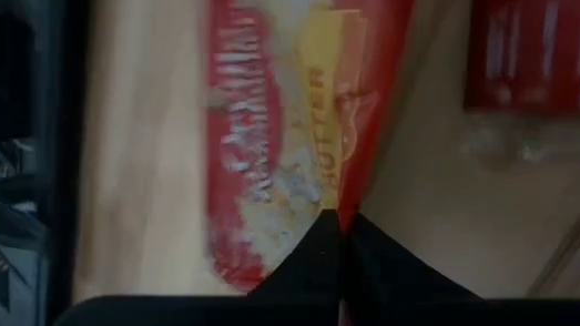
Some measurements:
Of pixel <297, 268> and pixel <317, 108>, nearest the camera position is pixel <297, 268>.
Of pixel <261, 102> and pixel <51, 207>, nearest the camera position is pixel <261, 102>.
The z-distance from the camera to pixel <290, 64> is 11.7 cm.
